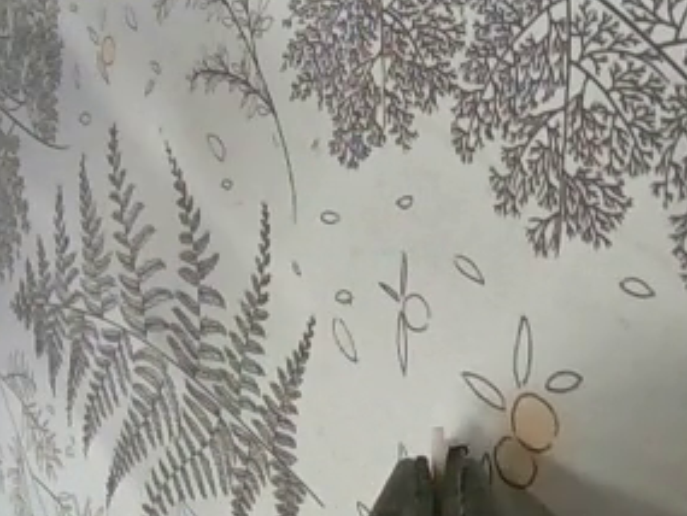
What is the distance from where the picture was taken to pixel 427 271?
0.163 meters

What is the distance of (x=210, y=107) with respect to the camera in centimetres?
21.8

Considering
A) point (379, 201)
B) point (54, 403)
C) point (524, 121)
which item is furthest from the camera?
point (54, 403)

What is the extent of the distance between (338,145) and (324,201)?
0.036 feet

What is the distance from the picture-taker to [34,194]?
0.297 m

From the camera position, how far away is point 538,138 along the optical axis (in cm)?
14.4

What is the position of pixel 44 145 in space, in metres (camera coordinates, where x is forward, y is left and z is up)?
(0.289, 0.085, 0.031)

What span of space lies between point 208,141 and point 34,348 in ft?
0.383

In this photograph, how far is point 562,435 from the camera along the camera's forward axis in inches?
5.51

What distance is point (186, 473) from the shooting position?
230 mm

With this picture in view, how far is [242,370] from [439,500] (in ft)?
0.299

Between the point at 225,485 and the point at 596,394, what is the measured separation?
108 mm

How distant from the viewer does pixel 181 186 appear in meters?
0.228

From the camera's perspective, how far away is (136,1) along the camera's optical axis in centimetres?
24.4

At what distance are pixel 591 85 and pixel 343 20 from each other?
0.060 m

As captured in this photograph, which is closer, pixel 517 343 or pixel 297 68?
pixel 517 343

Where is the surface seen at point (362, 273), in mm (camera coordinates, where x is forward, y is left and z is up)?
(177, -4, -3)

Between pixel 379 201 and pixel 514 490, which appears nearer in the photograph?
pixel 514 490

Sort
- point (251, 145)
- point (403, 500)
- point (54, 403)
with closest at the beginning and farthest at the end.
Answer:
point (403, 500) < point (251, 145) < point (54, 403)

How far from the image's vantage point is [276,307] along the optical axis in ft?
0.652

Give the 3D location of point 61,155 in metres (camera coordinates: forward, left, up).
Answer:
(0.280, 0.078, 0.028)

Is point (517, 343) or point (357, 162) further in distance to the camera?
point (357, 162)
